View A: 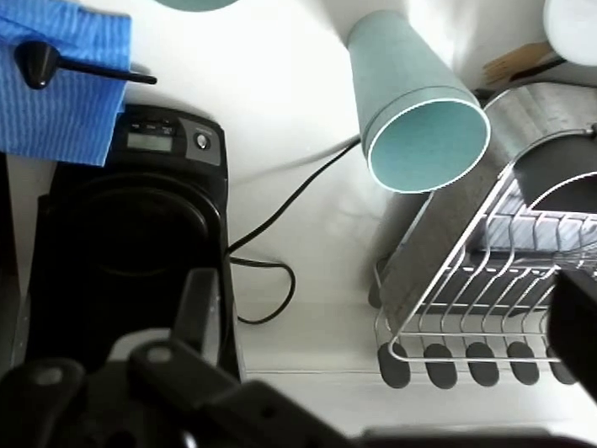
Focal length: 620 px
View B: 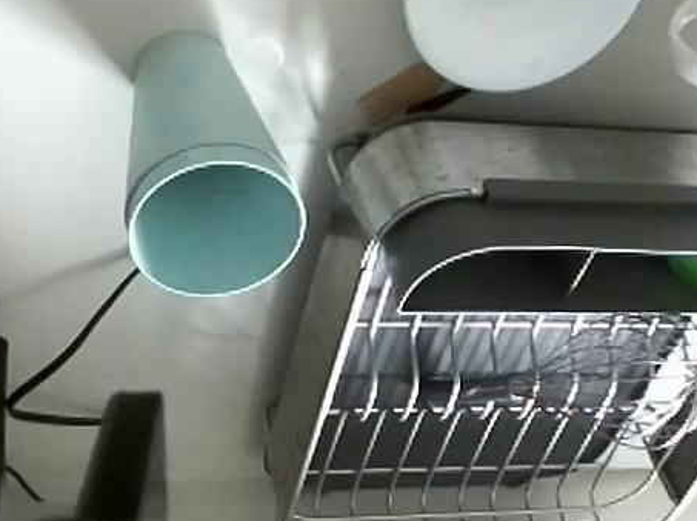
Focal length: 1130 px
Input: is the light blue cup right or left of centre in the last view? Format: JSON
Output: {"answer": "left"}
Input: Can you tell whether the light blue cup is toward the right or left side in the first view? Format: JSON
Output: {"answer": "right"}
